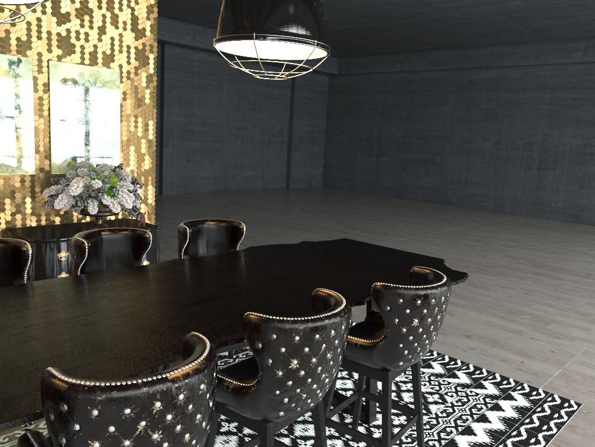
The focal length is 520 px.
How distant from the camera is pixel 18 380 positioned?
1.64 m

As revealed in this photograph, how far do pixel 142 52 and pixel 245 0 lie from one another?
350 centimetres

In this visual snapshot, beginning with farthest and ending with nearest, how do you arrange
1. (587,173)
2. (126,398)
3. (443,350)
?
(587,173), (443,350), (126,398)

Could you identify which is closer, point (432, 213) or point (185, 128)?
point (432, 213)

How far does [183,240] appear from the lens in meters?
3.46

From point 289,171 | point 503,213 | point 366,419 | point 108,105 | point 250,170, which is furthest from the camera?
point 289,171

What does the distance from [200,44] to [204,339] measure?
499 inches

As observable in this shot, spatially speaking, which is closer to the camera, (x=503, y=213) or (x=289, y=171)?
(x=503, y=213)

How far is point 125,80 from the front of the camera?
216 inches

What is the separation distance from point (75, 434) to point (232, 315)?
107cm

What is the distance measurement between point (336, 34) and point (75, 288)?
38.8ft

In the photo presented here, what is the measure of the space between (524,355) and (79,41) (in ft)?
16.6

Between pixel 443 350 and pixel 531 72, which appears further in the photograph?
pixel 531 72

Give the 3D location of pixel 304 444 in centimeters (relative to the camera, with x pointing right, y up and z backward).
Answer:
(4, -129, -294)

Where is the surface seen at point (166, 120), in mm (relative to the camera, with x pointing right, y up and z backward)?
(-3394, 2521, -13346)

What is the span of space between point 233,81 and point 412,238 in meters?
8.02

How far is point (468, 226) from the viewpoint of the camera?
11.2 m

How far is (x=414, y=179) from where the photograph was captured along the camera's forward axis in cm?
1566

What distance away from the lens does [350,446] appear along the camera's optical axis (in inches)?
116

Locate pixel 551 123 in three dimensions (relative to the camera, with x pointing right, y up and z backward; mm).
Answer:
(6338, 2354, -12845)

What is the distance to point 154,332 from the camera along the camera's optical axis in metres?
2.08

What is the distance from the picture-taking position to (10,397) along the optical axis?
1.53m

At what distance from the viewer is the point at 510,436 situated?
314cm
